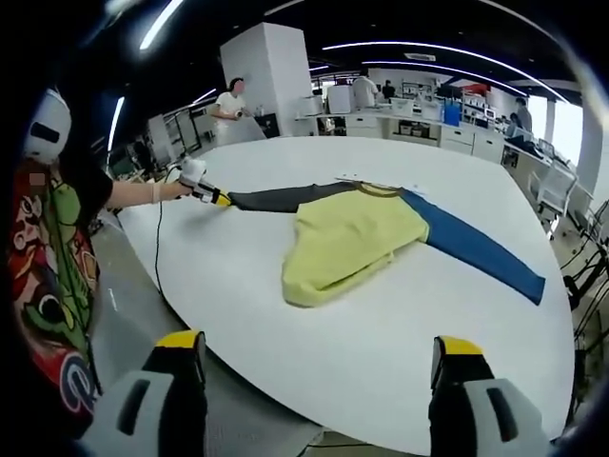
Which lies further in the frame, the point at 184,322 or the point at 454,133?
the point at 454,133

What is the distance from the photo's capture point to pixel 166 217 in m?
0.66

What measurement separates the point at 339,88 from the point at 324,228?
2434 millimetres

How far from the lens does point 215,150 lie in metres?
1.58

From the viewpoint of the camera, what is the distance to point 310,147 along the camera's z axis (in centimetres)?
99.5

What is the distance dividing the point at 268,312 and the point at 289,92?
317.8 centimetres

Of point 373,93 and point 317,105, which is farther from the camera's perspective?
point 373,93

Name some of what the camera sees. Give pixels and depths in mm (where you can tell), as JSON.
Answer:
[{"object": "blue sleeve", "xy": [476, 249], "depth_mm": 319}, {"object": "white table", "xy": [285, 314], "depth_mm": 295}, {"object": "white pillar", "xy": [276, 76], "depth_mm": 2087}, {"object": "colourful shirt", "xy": [57, 286]}, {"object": "dark grey sleeve", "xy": [281, 197], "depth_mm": 577}]

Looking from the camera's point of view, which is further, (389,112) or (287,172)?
(389,112)

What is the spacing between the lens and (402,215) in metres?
0.43

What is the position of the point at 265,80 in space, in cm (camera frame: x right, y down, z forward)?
(-70.8, -232.3, 211.4)

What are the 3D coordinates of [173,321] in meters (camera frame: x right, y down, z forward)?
(-0.282, 0.157, 0.303)

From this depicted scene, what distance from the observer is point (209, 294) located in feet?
1.12

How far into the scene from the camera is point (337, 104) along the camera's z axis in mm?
2088

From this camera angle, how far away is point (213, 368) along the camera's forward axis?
0.795 ft

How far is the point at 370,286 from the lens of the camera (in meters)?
0.31

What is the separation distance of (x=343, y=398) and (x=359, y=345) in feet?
0.26

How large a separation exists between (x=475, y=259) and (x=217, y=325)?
19.41 inches
